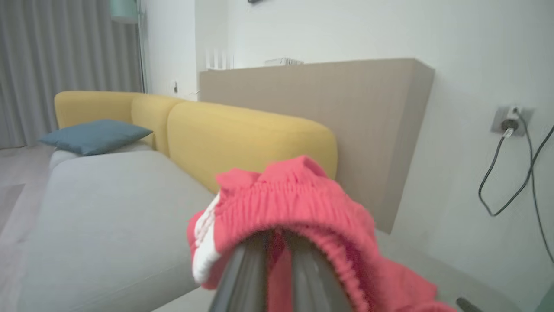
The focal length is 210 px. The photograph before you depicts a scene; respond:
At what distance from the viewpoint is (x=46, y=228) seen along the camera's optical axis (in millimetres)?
581

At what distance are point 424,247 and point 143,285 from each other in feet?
3.27

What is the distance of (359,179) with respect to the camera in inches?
30.73

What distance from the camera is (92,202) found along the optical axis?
699 mm

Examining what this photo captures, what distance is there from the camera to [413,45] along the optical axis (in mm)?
796

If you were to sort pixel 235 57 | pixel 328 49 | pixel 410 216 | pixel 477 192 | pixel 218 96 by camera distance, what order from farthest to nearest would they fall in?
pixel 235 57 → pixel 218 96 → pixel 328 49 → pixel 410 216 → pixel 477 192

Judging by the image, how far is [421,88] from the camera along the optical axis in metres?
0.70

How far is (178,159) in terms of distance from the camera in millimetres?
1282

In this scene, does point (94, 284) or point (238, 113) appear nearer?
point (94, 284)

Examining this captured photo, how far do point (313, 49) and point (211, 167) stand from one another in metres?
0.84

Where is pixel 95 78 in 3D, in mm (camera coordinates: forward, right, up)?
(2628, -2331, 1118)

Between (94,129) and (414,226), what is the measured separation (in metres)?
1.89

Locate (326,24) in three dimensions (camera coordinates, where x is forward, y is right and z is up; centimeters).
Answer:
(106.1, 25.4, 72.0)

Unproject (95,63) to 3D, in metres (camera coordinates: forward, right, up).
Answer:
(2.587, -2.303, 1.291)

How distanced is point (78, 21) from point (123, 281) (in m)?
3.42

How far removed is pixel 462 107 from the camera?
712 millimetres

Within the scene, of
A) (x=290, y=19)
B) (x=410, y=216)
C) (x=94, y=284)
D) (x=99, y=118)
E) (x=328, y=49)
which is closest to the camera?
(x=94, y=284)

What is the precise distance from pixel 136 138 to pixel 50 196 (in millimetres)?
762

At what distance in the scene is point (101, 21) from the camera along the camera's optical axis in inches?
98.95

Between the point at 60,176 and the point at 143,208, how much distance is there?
0.59 meters

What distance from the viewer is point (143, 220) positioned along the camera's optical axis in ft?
2.06

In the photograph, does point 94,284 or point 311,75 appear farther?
point 311,75
